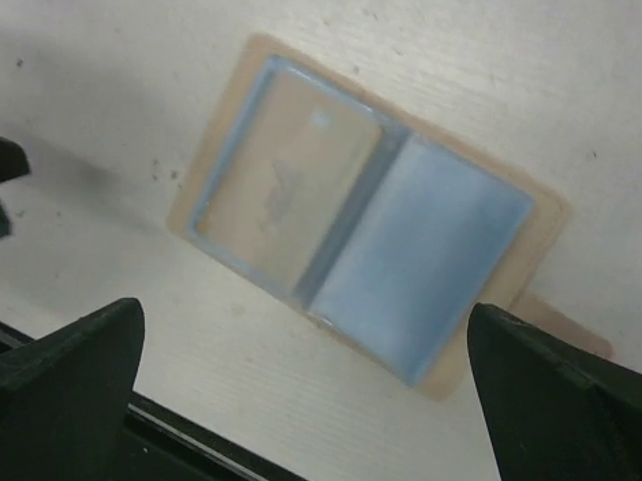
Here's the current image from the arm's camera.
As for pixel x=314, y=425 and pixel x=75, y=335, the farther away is pixel x=314, y=425.
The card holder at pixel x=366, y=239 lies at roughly 242 mm from the camera.
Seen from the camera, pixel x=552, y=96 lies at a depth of 222 mm.
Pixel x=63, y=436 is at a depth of 100 mm.
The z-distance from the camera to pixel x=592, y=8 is 214 mm.
